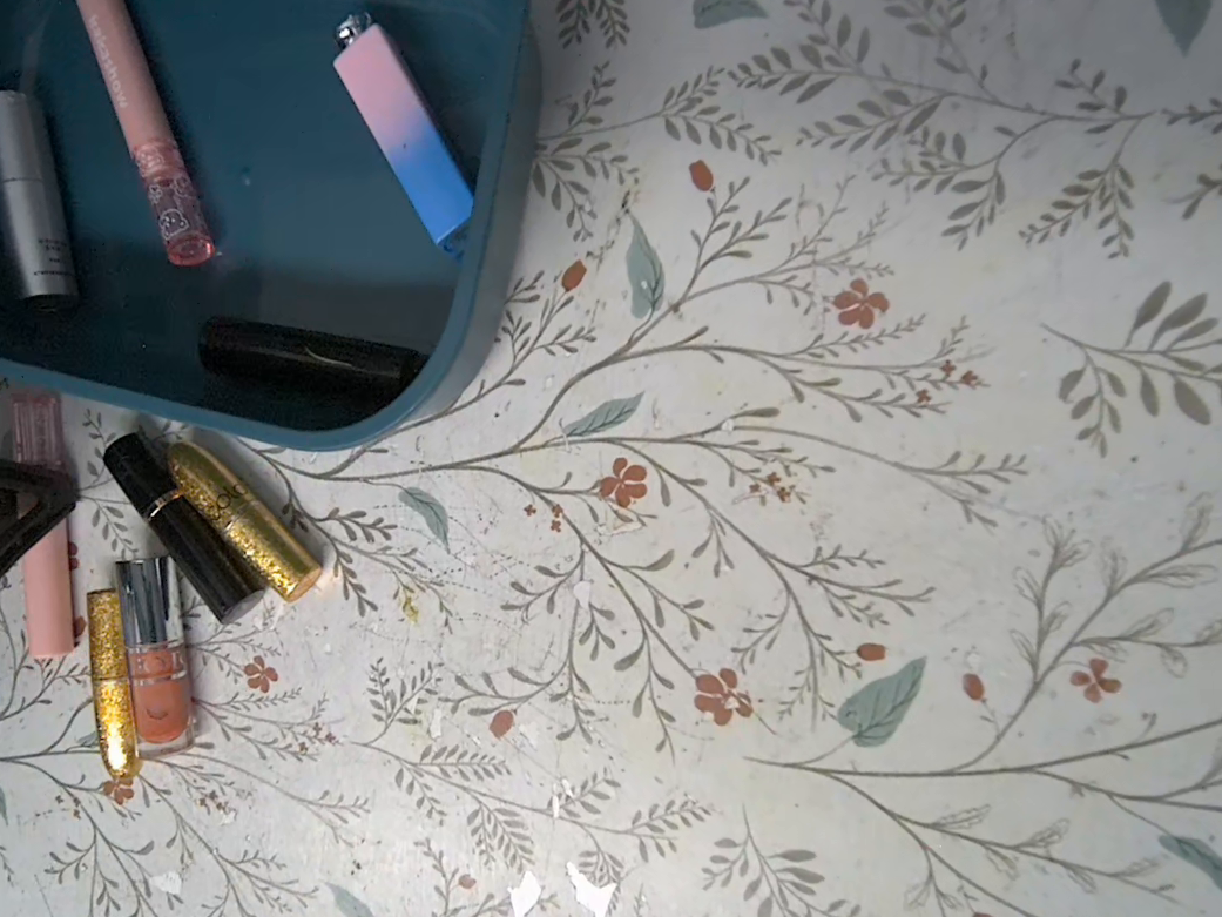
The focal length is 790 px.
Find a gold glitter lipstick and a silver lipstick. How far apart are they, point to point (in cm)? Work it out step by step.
Gold glitter lipstick: pixel (249, 523), depth ≈ 29.6 cm
Silver lipstick: pixel (29, 197), depth ≈ 30.0 cm
Offset across the image ≈ 14.3 cm
Depth offset = 30.0 - 29.6 = 0.4 cm
Distance = sqrt(offset across the image^2 + depth offset^2) = sqrt(14.3^2 + 0.4^2) = 14.3 cm
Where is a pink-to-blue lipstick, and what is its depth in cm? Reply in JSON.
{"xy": [404, 143], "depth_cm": 26.0}
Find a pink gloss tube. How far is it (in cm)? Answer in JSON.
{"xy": [143, 120], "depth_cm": 28.8}
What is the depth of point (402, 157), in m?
0.261
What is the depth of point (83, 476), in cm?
33.4
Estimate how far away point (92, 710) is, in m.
0.344
